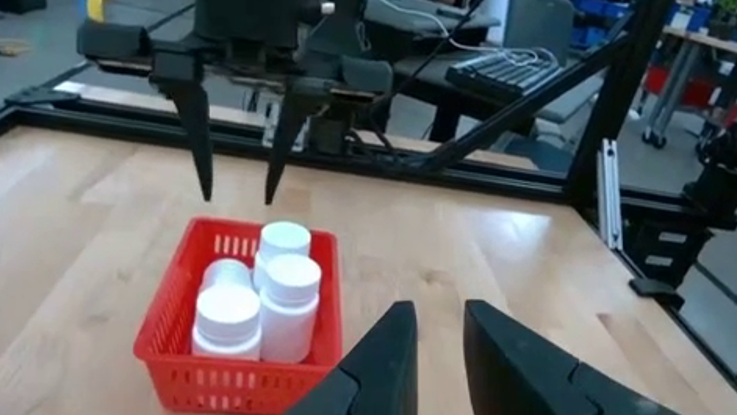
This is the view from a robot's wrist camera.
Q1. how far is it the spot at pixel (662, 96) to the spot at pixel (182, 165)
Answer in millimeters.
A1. That's roughly 4264 mm.

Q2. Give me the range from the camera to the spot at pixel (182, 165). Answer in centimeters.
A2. Approximately 60.6 cm.

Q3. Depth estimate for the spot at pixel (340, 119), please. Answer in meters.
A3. 0.667 m, roughly.

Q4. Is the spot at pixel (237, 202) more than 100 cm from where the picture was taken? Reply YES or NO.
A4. NO

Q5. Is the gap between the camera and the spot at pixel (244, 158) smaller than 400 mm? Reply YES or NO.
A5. NO

